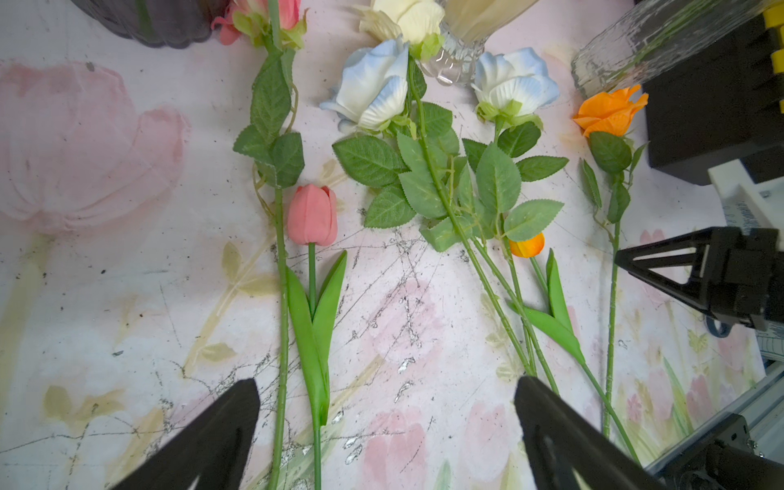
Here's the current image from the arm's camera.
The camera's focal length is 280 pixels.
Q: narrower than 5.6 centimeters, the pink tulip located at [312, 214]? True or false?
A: True
